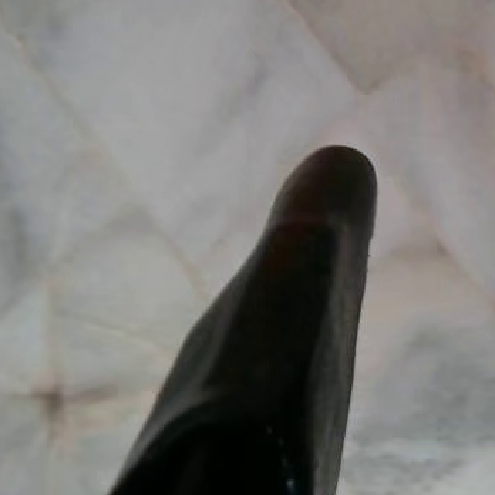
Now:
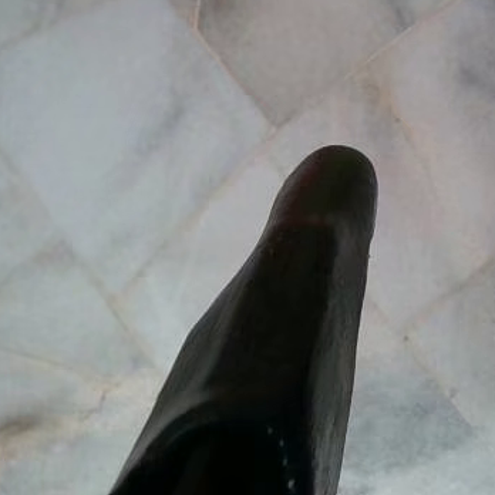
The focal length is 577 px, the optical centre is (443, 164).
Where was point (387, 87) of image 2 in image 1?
[480, 54]
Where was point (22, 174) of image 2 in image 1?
[95, 137]
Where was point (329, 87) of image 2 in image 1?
[420, 53]
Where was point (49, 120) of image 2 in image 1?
[124, 82]
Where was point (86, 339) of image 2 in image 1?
[163, 308]
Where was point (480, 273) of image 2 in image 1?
out of view
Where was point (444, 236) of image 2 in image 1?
out of view
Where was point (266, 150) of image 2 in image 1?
[354, 116]
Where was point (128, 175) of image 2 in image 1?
[208, 140]
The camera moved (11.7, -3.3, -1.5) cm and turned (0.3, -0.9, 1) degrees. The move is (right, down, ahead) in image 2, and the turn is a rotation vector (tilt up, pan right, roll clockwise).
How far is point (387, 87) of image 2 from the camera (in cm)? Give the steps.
Match in image 1: (480, 54)
Lens distortion: small
Without the rotation = (480, 54) rotated by (-0.3, 0.9, -1) degrees = (487, 56)
Disparity in x = 487 − 387 = 100 px
Pixels from centre = 487 − 443 = 44 px
Depth = (focal length × move right − pixels from centre × move ahead) ÷ disparity = (577 × 11.7 − 44 × (-1.5)) ÷ 100 = (6750.9 − (-66)) ÷ 100 = 6816.9 ÷ 100 = 68.2 cm
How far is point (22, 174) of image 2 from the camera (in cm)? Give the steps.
Match in image 1: (95, 137)
Lens distortion: too large to triangulate
Depth ≈ 72.1 cm
